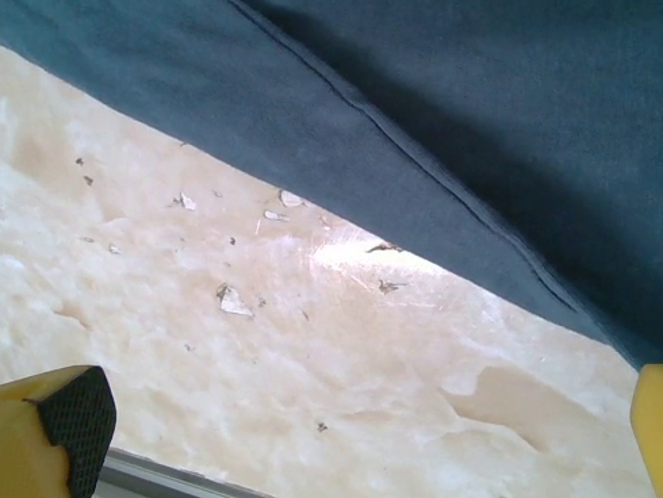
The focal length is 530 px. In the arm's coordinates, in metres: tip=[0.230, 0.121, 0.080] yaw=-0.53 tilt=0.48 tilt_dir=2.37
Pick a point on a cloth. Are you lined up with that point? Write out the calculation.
Cloth: at (527, 69)
Where the gripper would land: (478, 246)
Offset right in the image ≈ 0.008 m
Offset up in the image ≈ 0.049 m
Image right, in the arm's axes = (cos(yaw), sin(yaw)) = (cos(-0.53), sin(-0.53)) = (0.863, -0.506)
Image up, in the arm's axes = (-sin(yaw), cos(yaw)) = (0.506, 0.863)
Move = offset right × image right + offset up × image up = 0.008 × (0.863, -0.506) + 0.049 × (0.506, 0.863) = (0.032, 0.038) m
Target = tip + move = (0.230, 0.121) + (0.032, 0.038) = (0.262, 0.159) m
Length of the move = √(0.032² + 0.038²) = 0.050 m
Lined up (within 0.02 m)? 0.050 ≥ 0.02, so no
